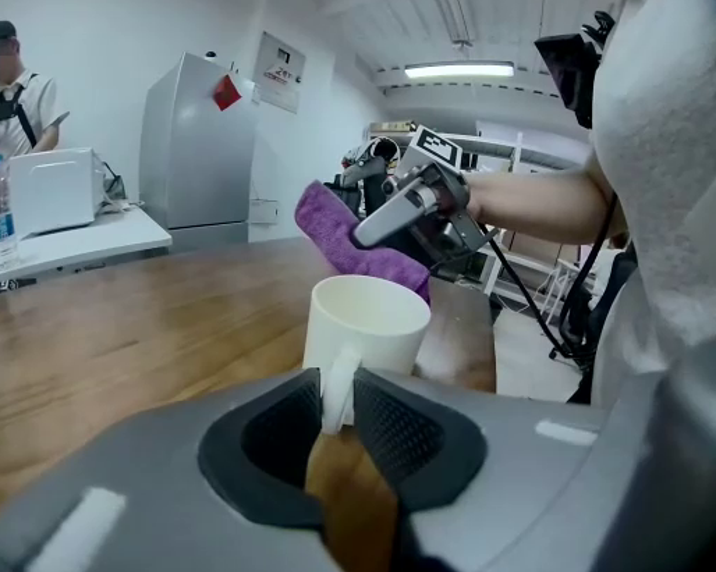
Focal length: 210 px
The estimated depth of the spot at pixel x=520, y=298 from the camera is two hundred fifty centimetres.
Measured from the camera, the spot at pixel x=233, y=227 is one hundred twelve centimetres away.
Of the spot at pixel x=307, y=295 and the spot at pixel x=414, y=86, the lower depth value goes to the spot at pixel x=307, y=295.
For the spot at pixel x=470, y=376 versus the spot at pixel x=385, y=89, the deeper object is the spot at pixel x=385, y=89.
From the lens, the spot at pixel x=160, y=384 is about thirteen centimetres away.
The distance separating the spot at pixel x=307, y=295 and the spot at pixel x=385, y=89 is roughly four hundred fifteen centimetres.
